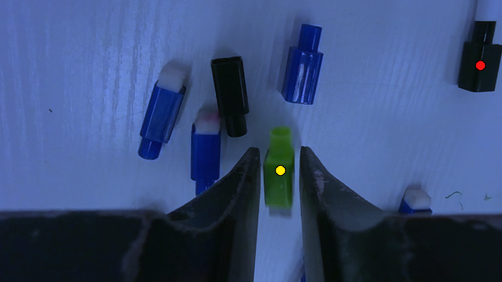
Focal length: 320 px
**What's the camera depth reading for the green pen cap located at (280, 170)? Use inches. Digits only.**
5.3

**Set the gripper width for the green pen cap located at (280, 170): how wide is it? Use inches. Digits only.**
0.5

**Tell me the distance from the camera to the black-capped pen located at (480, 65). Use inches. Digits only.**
5.8

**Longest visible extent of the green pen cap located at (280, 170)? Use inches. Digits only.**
1.5

